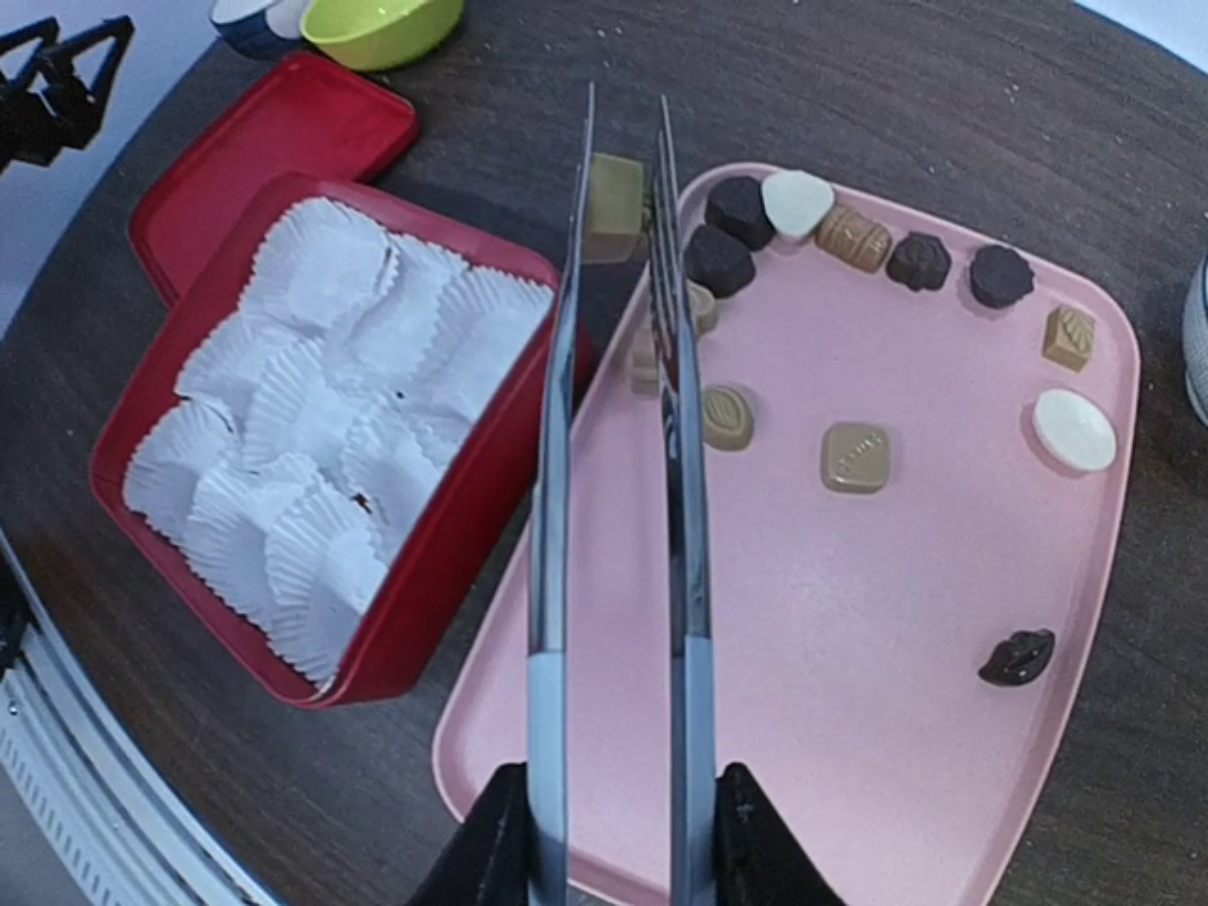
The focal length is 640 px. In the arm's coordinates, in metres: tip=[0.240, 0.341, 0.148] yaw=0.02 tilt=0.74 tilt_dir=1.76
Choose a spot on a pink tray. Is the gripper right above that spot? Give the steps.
Pink tray: pixel (861, 608)
Spot straight below the gripper: (684, 711)
Offset right in the picture ≈ 0.067 m
Offset up in the picture ≈ 0.034 m
Picture right, in the arm's axes = (cos(yaw), sin(yaw)) = (cos(0.02), sin(0.02)) = (1.000, 0.020)
Picture up, in the arm's axes = (-sin(yaw), cos(yaw)) = (-0.020, 1.000)
Move = offset right × picture right + offset up × picture up = 0.067 × (1.000, 0.020) + 0.034 × (-0.020, 1.000) = (0.066, 0.035) m
Target = tip + move = (0.240, 0.341) + (0.066, 0.035) = (0.306, 0.376) m
Distance to move = √(0.066² + 0.035²) = 0.075 m
Lined up (within 0.02 m)? 0.075 ≥ 0.02, so no
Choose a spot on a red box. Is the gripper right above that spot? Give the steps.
Red box: pixel (438, 565)
Spot straight below the gripper: (684, 711)
Offset right in the picture ≈ -0.082 m
Offset up in the picture ≈ 0.053 m
Picture right, in the arm's axes = (cos(yaw), sin(yaw)) = (cos(0.02), sin(0.02)) = (1.000, 0.020)
Picture up, in the arm's axes = (-sin(yaw), cos(yaw)) = (-0.020, 1.000)
Move = offset right × picture right + offset up × picture up = -0.082 × (1.000, 0.020) + 0.053 × (-0.020, 1.000) = (-0.083, 0.051) m
Target = tip + move = (0.240, 0.341) + (-0.083, 0.051) = (0.157, 0.392) m
Distance to move = √((-0.083)² + 0.051²) = 0.097 m
Lined up (within 0.02 m)? 0.097 ≥ 0.02, so no
